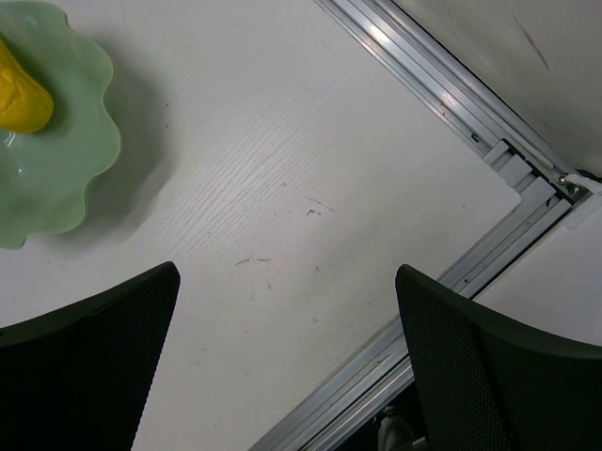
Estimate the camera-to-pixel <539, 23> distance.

10 inches

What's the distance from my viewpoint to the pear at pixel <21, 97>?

14 inches

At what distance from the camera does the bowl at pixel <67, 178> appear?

15 inches

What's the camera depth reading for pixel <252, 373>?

15 inches

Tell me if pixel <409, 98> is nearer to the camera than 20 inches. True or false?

true

